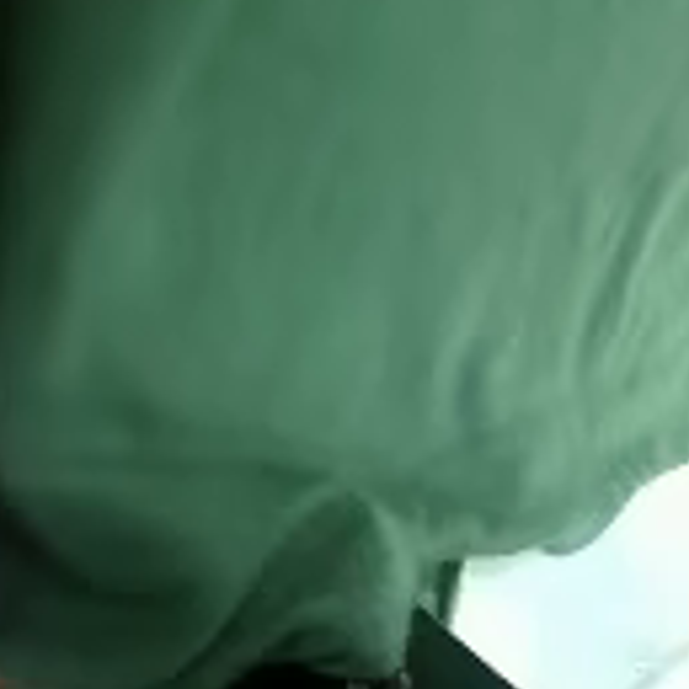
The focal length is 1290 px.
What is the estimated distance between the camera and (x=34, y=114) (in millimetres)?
154

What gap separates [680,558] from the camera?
0.466 meters

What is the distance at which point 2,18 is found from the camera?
0.147 m

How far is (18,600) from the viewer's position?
7.13 inches

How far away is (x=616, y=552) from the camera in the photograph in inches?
15.84

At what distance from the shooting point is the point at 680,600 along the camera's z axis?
0.486 m

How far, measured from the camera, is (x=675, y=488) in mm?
434
